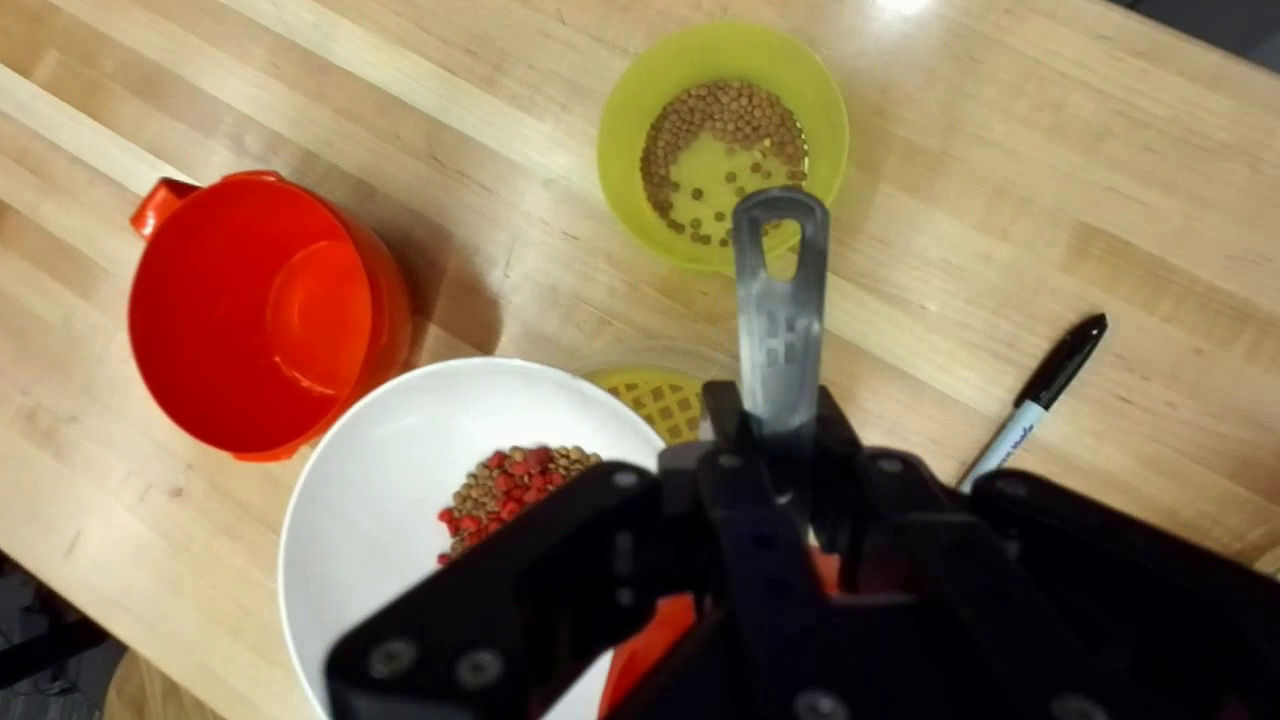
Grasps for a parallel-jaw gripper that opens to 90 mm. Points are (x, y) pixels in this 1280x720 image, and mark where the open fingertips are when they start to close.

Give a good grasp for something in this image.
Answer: [[1001, 358], [1083, 418]]

